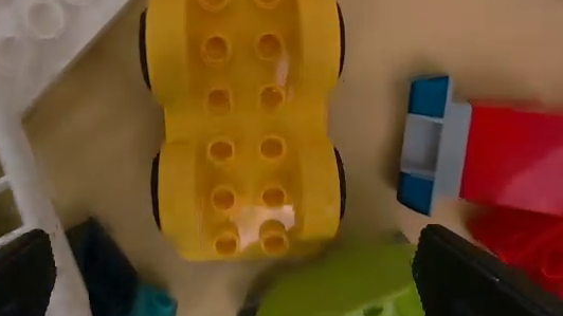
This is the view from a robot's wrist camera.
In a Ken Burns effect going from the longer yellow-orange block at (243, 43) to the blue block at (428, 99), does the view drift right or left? right
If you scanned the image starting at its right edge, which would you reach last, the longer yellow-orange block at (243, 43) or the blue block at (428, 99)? the longer yellow-orange block
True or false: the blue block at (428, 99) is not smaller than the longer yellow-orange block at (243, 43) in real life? false
